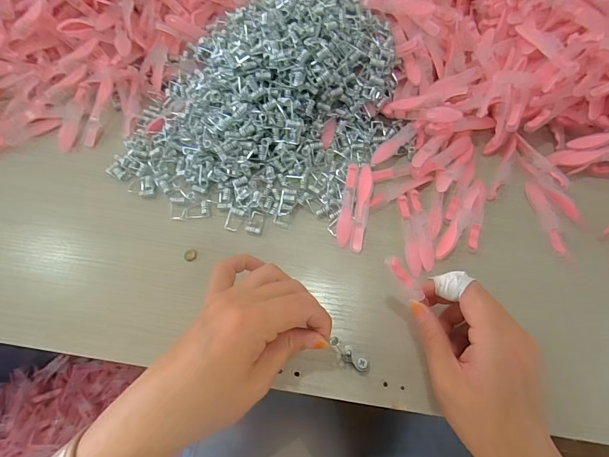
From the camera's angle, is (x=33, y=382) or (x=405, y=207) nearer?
(x=405, y=207)

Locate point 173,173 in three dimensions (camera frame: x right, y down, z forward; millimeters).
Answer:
(-128, -55, 360)

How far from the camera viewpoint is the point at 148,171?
36.3 cm

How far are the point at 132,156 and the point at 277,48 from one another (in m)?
0.18

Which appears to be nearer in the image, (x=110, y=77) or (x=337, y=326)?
(x=337, y=326)

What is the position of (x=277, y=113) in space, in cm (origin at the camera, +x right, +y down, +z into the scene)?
(-2.5, -11.2, 34.5)

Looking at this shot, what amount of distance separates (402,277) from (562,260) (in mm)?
165

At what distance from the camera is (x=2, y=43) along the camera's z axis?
1.343ft

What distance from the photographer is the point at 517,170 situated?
1.081 feet

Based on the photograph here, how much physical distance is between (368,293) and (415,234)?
6.9 cm

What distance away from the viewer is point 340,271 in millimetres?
310

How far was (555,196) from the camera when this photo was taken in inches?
12.28

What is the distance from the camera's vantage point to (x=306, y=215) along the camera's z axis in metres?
0.33

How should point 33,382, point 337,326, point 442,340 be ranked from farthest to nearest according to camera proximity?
point 33,382
point 337,326
point 442,340

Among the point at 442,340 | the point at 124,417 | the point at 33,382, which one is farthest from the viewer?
the point at 33,382

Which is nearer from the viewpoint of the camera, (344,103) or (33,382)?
(344,103)

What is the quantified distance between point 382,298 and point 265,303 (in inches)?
4.71

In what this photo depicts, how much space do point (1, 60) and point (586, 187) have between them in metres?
0.63

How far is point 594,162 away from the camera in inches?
12.25

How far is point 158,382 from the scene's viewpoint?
20.8 centimetres

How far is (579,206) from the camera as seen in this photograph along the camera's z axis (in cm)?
30.4

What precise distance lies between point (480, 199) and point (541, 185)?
0.07m

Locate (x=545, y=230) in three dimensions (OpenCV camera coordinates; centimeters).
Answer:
(22.3, 0.2, 30.2)
